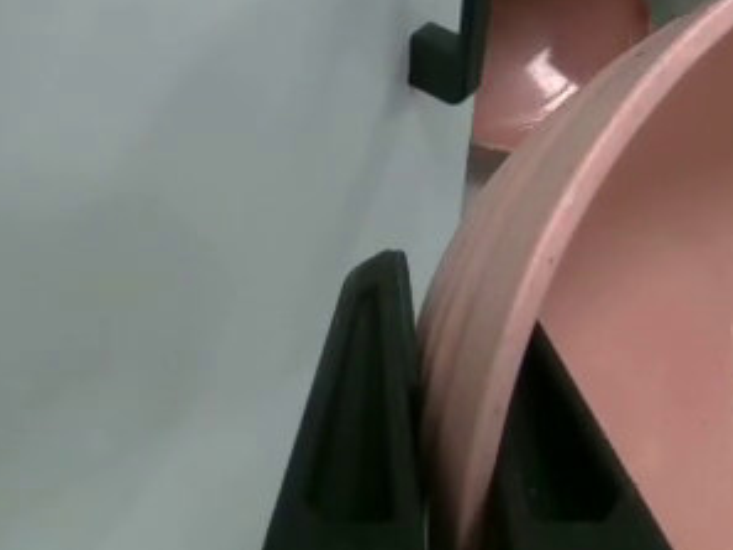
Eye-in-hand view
Between the point at <364, 72> and the point at <65, 250>, how far is it, in inches? A rough figure will do. Number only. 4
Who's farther from the camera here, the point at <201, 43> or the point at <443, 403>? point at <201, 43>
The point at <13, 425> — depth, in inches? A rough figure will do. Number only. 9
Which one is closer to the lens, the point at <260, 489> or the point at <364, 72>, in this image? point at <364, 72>
For this photo, is the point at <65, 250> or the point at <11, 6> closer to the camera? point at <11, 6>
what's the real distance the point at <11, 6> to the point at <201, 43>
(in inches) A rough figure will do. Number only. 2
